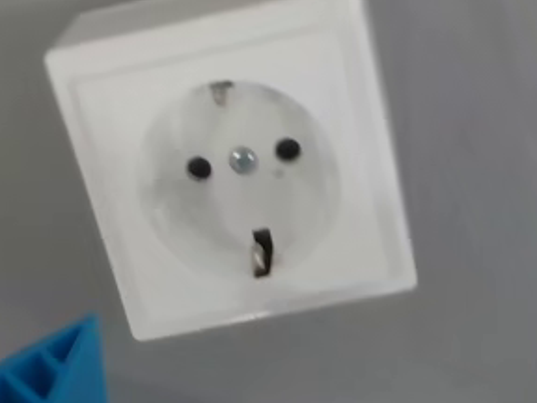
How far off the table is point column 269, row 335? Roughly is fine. about 0.00 m
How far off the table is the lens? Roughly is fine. about 0.26 m
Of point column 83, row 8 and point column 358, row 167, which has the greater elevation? point column 358, row 167
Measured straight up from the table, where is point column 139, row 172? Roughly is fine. about 0.05 m
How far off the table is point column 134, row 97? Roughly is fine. about 0.05 m
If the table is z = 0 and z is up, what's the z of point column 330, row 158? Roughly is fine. about 0.05 m
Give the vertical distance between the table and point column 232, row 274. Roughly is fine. about 0.05 m
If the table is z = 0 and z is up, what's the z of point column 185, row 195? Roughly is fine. about 0.04 m
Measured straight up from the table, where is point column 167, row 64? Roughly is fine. about 0.05 m
